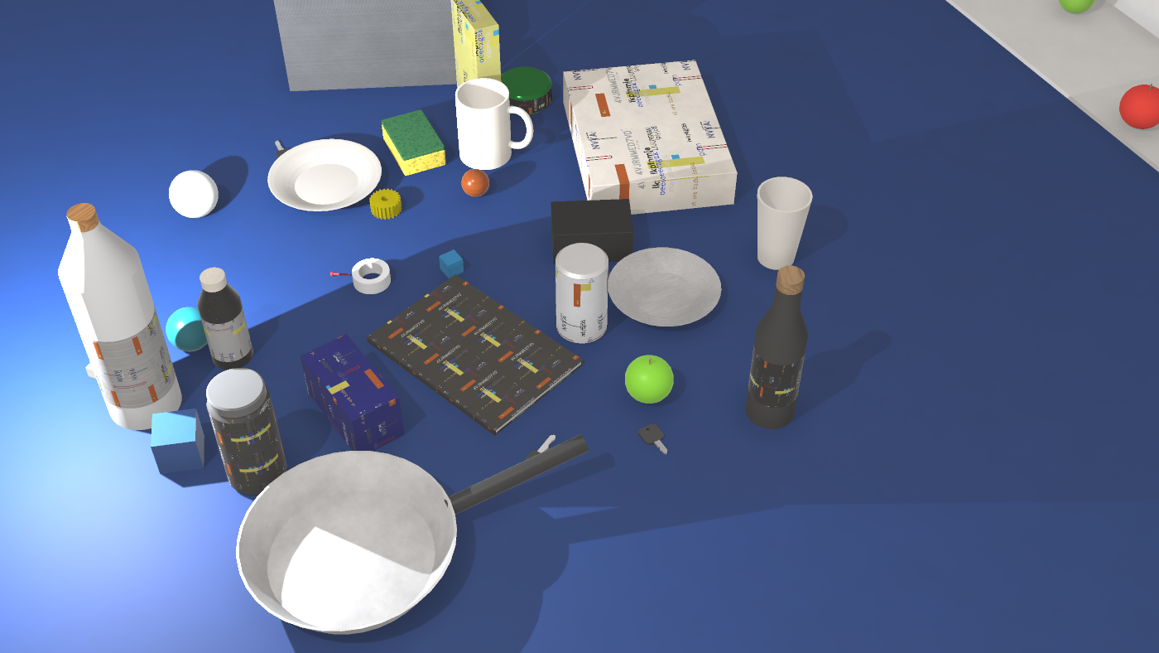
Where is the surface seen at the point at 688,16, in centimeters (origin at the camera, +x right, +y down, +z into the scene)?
(18.2, -51.9, 229.6)

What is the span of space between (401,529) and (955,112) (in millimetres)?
1110

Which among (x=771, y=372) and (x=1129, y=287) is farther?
(x=1129, y=287)

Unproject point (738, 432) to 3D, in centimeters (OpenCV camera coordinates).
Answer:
(19.4, 12.8, 166.7)

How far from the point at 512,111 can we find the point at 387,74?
28.2 centimetres

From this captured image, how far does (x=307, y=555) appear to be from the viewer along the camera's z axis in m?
1.534

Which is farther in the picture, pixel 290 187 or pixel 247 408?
pixel 290 187

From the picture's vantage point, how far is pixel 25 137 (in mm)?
2063

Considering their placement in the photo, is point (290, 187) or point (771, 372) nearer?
point (771, 372)

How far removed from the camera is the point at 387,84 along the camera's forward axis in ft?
7.055

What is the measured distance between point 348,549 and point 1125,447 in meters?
0.929

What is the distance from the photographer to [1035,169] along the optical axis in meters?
2.018

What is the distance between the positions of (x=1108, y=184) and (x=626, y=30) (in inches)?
31.28

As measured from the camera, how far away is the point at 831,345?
1768 mm

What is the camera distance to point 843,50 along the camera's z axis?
2.227m

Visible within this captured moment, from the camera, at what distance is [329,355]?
165.7 cm

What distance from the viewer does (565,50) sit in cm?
222.6
